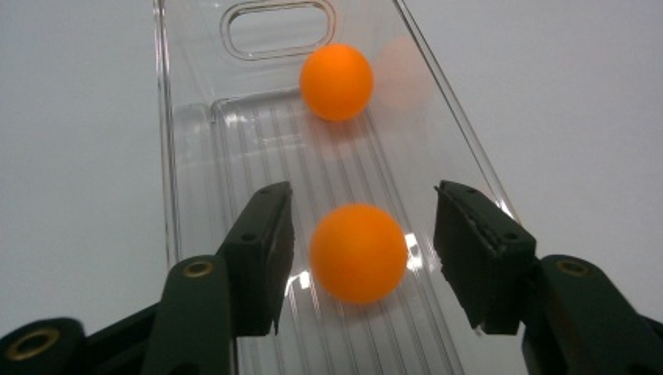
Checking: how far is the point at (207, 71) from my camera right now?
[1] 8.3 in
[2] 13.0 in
1
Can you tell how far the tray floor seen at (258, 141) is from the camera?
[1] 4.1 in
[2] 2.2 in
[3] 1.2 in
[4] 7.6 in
4
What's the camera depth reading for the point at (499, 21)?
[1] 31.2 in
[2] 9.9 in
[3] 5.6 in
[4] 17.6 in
2
